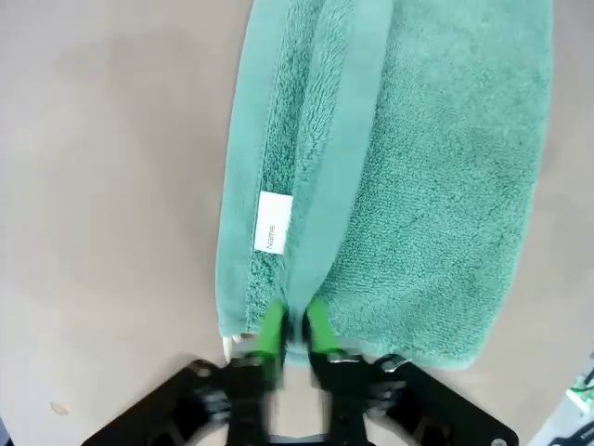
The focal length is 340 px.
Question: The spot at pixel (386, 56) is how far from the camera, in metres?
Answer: I'd say 0.139 m.

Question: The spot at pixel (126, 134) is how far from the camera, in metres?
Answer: I'd say 0.157 m.

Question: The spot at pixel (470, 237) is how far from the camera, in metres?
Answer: I'd say 0.164 m.

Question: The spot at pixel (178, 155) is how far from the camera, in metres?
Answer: I'd say 0.162 m.

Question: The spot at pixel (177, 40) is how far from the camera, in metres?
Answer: I'd say 0.144 m.

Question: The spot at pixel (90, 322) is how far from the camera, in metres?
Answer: I'd say 0.189 m.

